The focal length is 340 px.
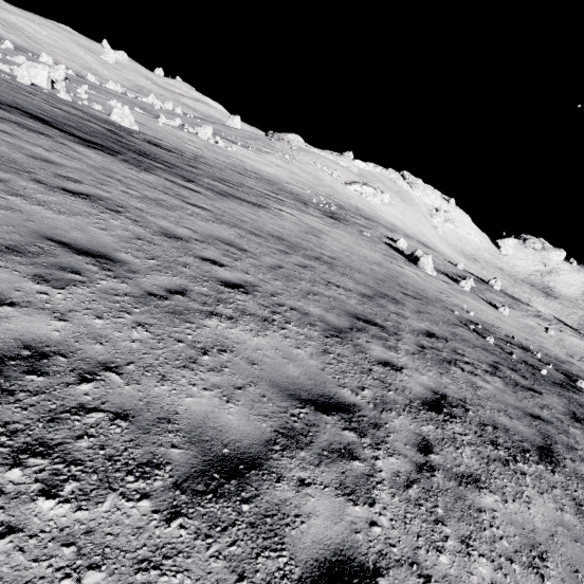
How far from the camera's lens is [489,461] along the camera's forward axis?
15.2 feet

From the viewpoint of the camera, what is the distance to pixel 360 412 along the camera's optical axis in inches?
173

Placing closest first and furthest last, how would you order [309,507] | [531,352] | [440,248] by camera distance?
[309,507], [531,352], [440,248]

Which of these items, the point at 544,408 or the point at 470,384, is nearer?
the point at 470,384

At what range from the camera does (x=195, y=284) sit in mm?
5776

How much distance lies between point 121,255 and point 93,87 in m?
44.0

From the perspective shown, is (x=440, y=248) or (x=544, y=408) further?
(x=440, y=248)

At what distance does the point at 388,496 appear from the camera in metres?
3.27

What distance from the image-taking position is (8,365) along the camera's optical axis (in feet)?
9.35

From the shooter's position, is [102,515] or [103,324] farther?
[103,324]

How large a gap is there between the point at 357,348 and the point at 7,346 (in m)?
4.91

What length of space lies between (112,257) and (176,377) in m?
2.80

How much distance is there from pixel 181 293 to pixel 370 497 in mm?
3746

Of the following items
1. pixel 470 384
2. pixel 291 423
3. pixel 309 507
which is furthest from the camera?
pixel 470 384

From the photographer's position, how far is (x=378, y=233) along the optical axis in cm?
3387

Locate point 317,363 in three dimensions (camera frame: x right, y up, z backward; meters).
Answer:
(0.40, -1.08, -5.09)

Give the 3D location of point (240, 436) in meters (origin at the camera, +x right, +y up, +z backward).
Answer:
(-0.48, -1.36, -3.19)

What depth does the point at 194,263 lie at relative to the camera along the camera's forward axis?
21.6ft

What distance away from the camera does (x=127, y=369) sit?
3353 mm

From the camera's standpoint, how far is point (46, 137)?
10.9m

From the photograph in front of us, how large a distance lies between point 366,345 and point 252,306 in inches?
93.7

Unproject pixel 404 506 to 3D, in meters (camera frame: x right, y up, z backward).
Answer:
(1.11, -2.10, -3.24)

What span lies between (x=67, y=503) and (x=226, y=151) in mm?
39055
